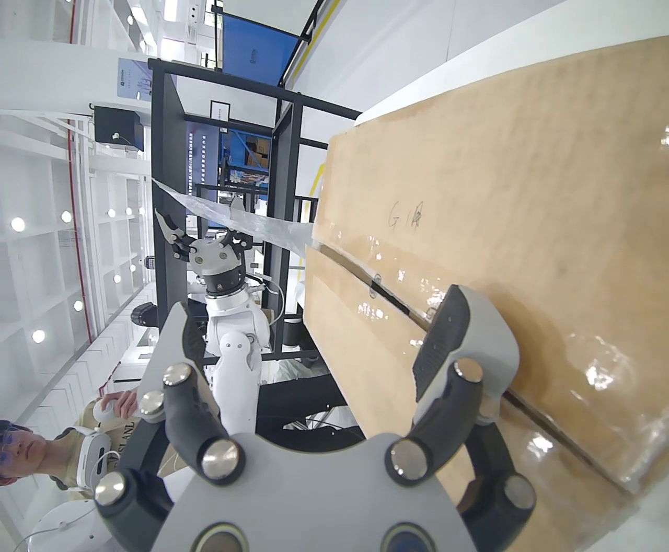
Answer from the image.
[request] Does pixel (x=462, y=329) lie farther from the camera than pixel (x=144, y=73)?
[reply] No
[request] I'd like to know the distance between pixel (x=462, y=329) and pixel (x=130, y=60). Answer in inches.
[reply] 179.4 in
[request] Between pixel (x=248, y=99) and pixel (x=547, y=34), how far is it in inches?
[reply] 167.8 in
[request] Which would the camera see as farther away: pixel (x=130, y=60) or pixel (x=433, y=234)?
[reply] Pixel (x=130, y=60)
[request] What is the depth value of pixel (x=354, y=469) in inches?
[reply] 2.2 in
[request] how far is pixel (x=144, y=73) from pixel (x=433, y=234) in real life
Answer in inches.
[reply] 174.2 in
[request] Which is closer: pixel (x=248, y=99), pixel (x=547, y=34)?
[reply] Pixel (x=547, y=34)
